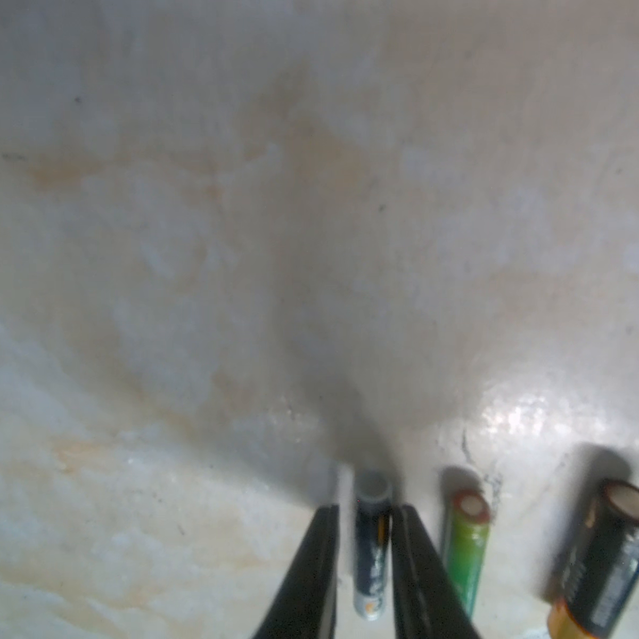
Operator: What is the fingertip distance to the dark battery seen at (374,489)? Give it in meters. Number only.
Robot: 0.012
